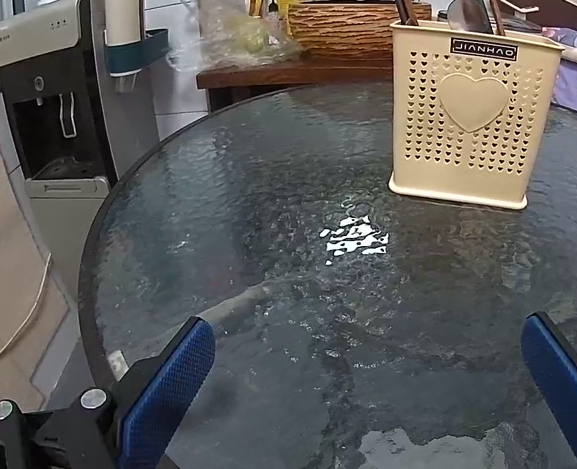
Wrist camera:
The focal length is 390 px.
From this vantage point, how far off is point [455, 3]?
A) 0.156 m B) 0.270 m
B
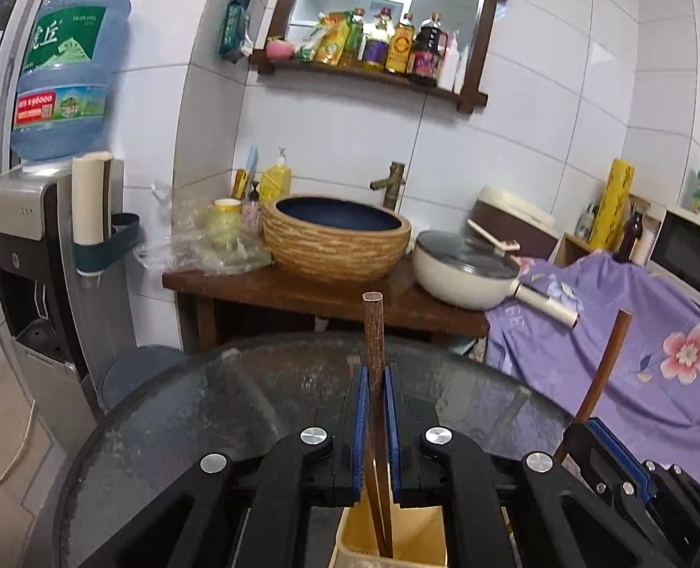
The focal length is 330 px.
From this vantage point, how far off is point [206, 398]?
A) 0.120 m B) 0.267 m C) 0.398 m D) 0.179 m
C
